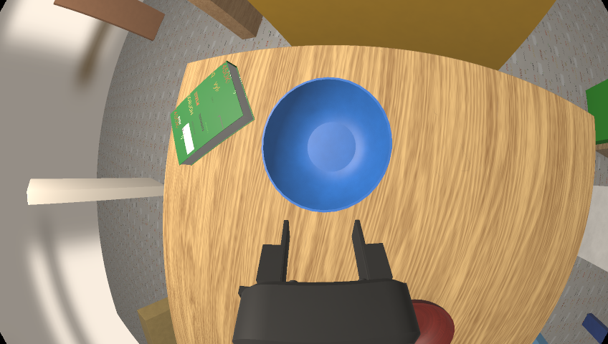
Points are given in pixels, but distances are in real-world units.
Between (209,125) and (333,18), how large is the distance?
24.60 inches

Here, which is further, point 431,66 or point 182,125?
point 182,125

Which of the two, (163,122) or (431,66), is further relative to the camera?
(163,122)

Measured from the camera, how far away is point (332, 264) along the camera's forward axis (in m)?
0.31

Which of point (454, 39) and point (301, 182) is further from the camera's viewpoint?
point (454, 39)

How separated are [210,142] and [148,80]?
233.4cm

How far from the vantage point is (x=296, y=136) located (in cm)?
32.6

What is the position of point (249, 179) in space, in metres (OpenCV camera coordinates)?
(-0.098, 0.013, 0.373)

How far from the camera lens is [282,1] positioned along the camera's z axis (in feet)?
1.90

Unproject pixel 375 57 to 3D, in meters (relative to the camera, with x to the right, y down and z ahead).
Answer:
(0.111, -0.178, 0.288)

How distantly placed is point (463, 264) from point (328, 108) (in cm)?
31.5

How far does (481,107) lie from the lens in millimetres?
226

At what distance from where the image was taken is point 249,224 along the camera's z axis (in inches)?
14.71

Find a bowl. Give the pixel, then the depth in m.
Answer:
(326, 145), 0.315 m

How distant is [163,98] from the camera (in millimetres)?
1632

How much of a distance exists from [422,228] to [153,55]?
291.1 cm

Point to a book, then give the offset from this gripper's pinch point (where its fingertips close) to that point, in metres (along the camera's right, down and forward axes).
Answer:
[210, 114], offset (-0.191, -0.152, 0.216)

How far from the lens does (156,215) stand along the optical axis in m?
1.65

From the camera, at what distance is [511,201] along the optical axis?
0.21 m
